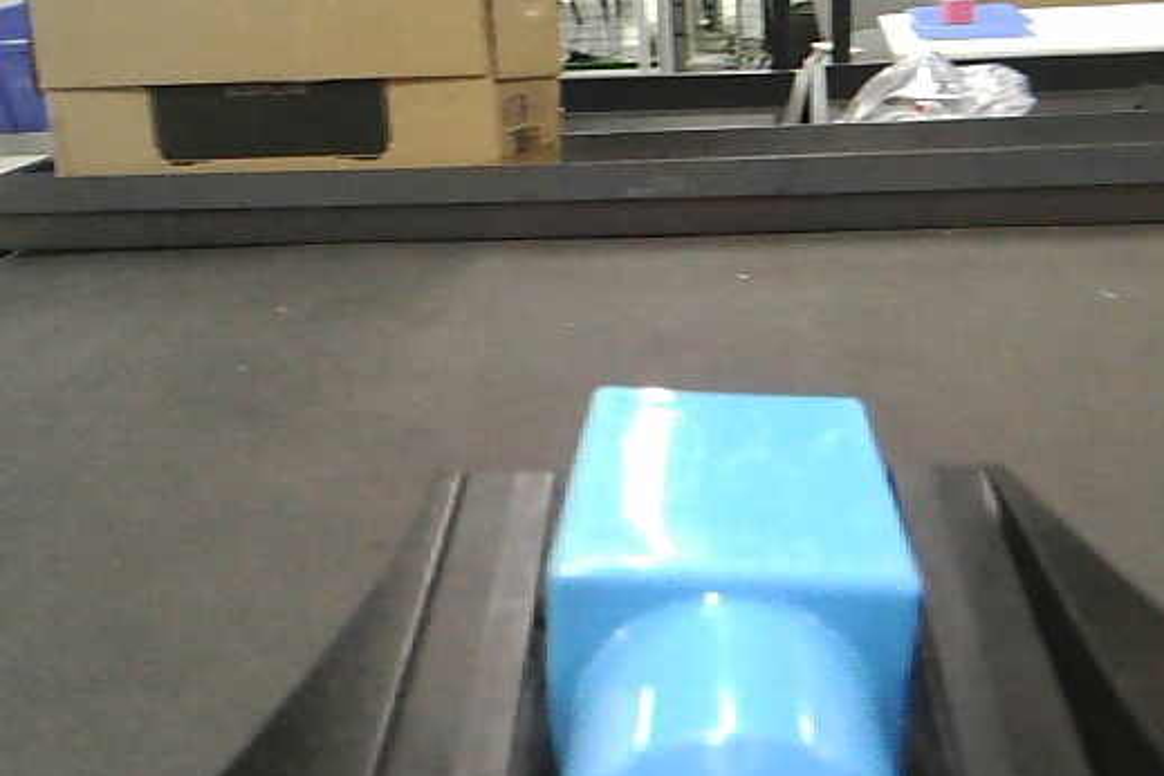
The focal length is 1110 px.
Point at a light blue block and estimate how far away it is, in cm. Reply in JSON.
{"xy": [734, 582], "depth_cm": 8.4}
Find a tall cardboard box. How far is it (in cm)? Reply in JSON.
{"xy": [346, 54], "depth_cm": 103.4}
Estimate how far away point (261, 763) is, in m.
0.075
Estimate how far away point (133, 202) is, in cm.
106.8
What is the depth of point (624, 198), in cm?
103.3
